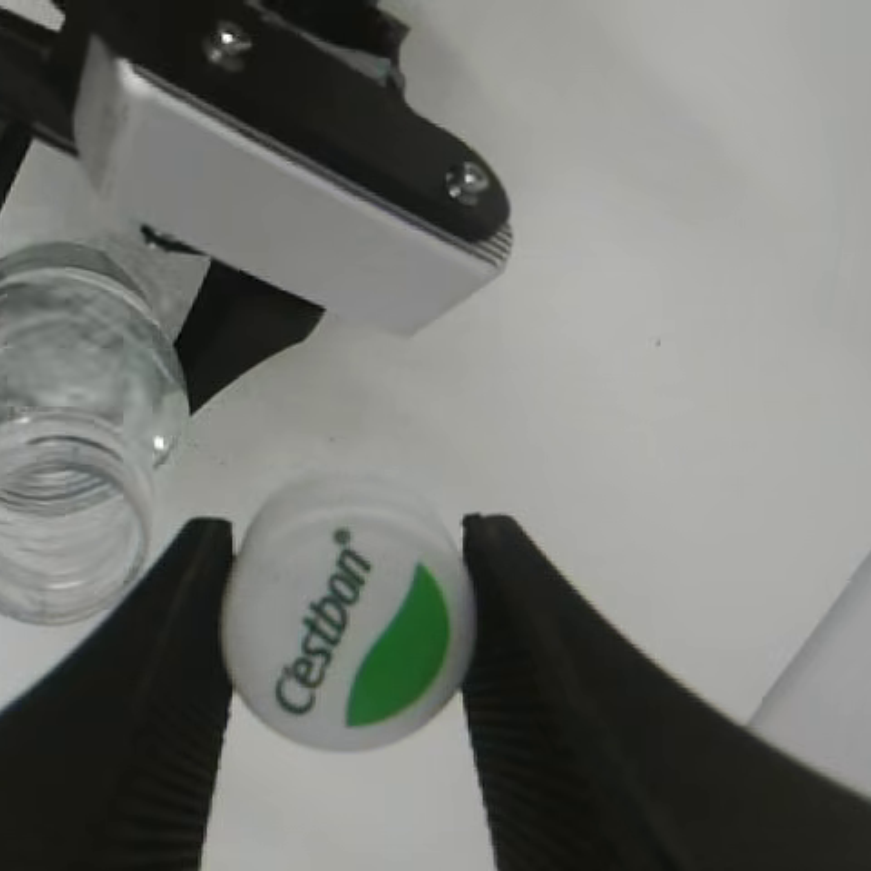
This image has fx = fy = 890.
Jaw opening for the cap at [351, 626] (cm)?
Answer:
2.8 cm.
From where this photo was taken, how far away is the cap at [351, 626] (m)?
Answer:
0.099 m.
